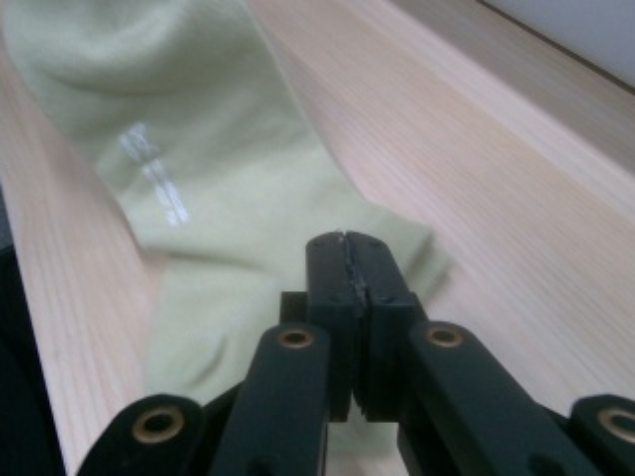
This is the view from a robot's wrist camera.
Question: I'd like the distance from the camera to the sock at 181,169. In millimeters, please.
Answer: Approximately 166mm

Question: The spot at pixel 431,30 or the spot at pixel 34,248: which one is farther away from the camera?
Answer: The spot at pixel 431,30

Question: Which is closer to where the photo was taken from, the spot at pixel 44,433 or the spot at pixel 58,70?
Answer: The spot at pixel 58,70

